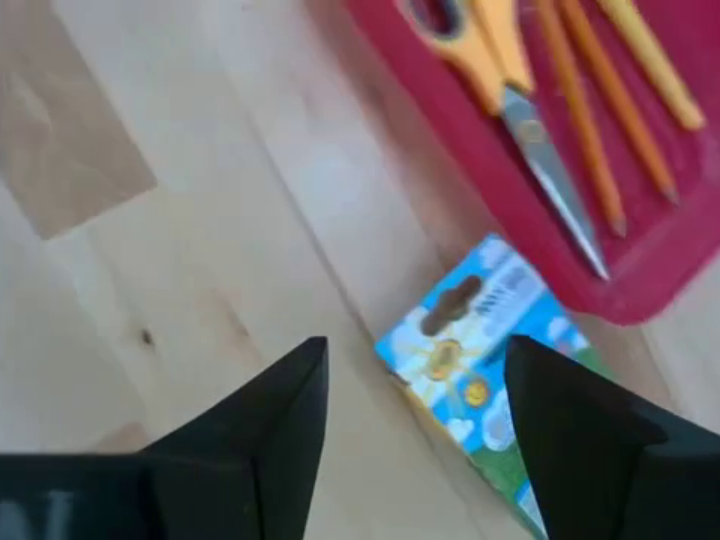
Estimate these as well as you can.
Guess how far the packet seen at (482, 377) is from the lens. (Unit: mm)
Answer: 195 mm
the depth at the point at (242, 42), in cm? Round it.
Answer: 20 cm
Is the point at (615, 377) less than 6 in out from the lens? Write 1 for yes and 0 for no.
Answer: 0
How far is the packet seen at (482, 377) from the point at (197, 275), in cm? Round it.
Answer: 12 cm
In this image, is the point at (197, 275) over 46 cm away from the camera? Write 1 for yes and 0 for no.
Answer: 0
